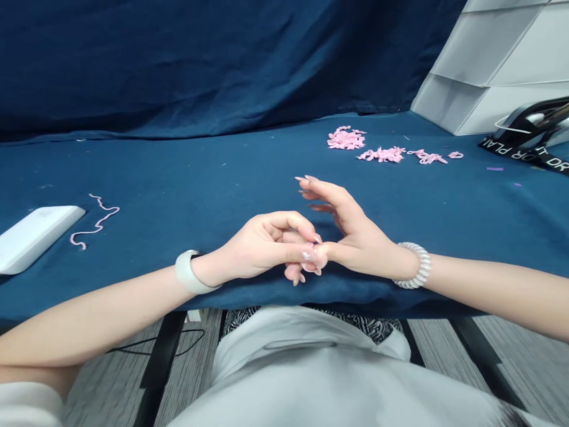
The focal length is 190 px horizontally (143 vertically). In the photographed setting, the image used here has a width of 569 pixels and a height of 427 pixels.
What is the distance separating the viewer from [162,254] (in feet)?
0.885

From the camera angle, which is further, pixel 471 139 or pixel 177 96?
pixel 177 96

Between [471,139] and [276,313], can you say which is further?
[471,139]

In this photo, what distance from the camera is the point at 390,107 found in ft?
1.899

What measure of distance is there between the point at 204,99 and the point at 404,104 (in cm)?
60.4

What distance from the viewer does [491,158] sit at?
1.227ft

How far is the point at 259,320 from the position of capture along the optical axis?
342 mm

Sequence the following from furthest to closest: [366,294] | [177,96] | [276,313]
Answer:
[177,96], [276,313], [366,294]

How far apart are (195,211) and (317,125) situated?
20.78 inches

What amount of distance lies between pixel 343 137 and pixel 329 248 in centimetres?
45.5

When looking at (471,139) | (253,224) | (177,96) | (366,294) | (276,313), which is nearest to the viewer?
(253,224)

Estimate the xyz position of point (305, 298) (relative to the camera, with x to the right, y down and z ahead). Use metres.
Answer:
(0.025, 0.131, 0.216)

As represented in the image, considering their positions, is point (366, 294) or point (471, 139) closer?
point (366, 294)

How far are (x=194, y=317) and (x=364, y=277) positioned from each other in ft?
2.963

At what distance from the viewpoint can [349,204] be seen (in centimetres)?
15.3

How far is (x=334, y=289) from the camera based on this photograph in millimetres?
215

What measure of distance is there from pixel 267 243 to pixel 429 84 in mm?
765

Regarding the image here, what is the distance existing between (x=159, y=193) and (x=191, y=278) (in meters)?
0.298

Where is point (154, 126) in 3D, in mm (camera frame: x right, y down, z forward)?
(-403, -361, 600)

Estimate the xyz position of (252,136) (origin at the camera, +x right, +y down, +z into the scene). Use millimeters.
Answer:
(-94, -314, 577)

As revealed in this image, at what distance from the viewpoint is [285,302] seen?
0.219 m

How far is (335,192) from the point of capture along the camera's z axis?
0.495ft

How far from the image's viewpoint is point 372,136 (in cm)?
48.7
